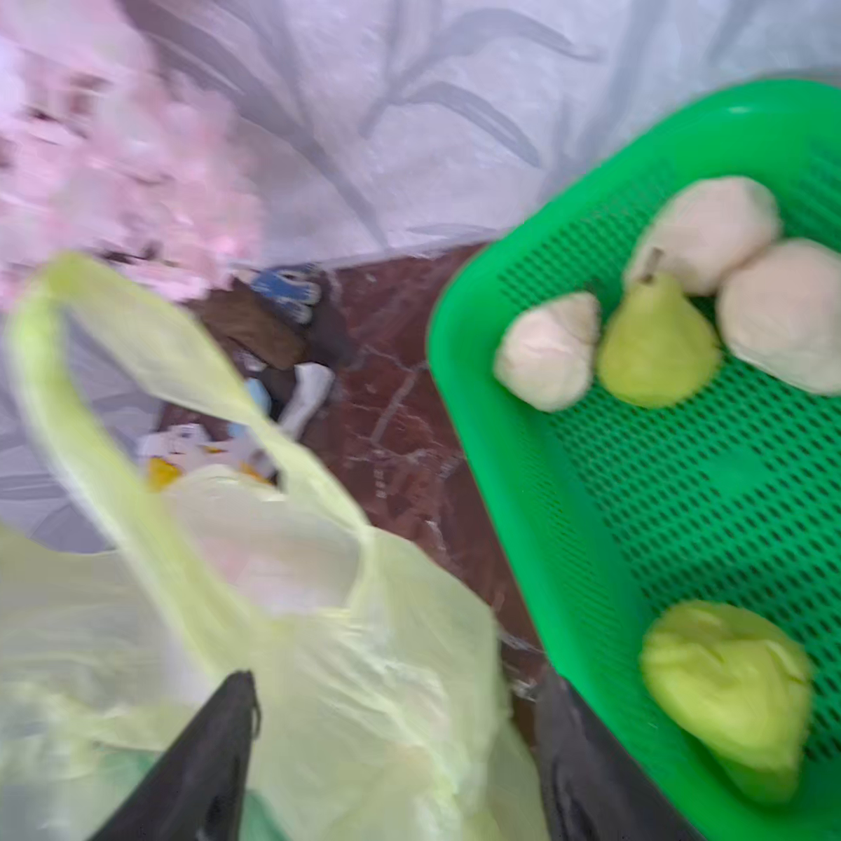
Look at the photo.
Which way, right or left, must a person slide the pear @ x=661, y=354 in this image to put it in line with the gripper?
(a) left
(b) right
a
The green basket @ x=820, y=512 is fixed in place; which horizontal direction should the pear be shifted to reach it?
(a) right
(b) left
a
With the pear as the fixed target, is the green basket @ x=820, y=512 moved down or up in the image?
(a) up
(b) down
a
